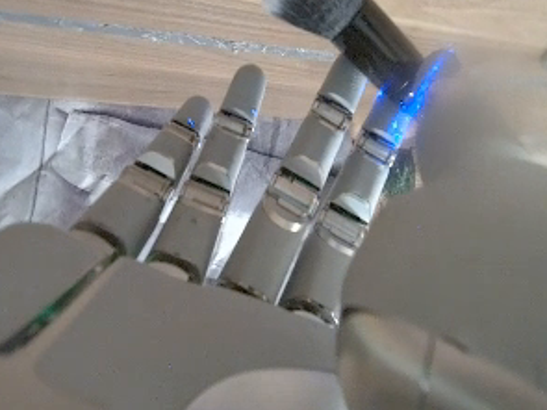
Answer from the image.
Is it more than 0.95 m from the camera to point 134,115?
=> No.
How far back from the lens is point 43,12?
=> 0.27 m.
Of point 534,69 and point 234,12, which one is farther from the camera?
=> Point 534,69.
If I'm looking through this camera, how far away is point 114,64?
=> 0.38 m.
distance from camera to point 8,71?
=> 0.41 m.
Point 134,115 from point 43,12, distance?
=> 0.29 m.
